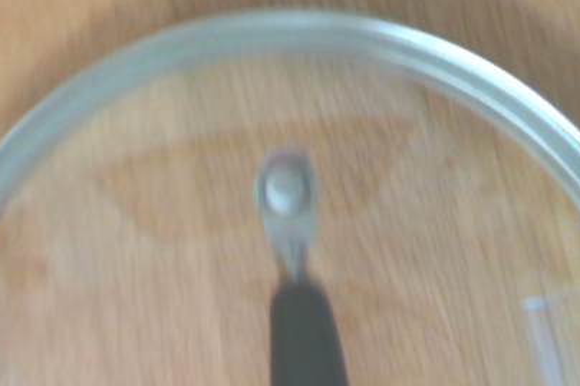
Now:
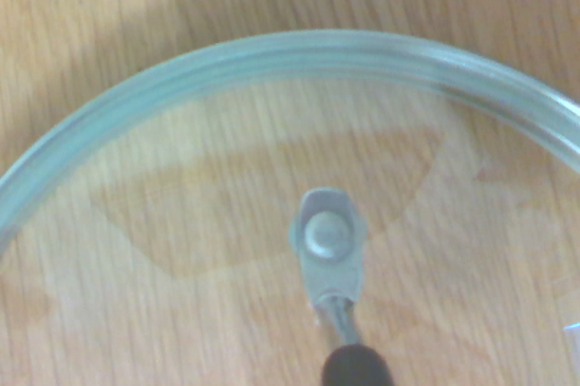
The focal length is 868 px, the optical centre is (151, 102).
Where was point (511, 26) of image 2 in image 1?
[462, 10]
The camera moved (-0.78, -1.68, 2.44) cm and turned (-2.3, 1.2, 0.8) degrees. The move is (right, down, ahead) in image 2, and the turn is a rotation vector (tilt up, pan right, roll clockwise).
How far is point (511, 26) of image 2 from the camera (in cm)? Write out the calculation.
Match in image 1: (462, 10)
Lens distortion: small
With the camera's turn undone = (462, 10) rotated by (2.3, -1.2, -0.8) degrees = (442, -29)
Parallax in x = 442 - 511 = -69 px
Pixels from centre = 442 - 151 = 291 px
Depth = (focal length × move right - pixels from centre × move ahead) / parallax = (868 × (-0.78) - 291 × 2.44) / (-69) = (-677.04 - 710.04) / (-69) = -1387.08 / (-69) = 20.1 cm
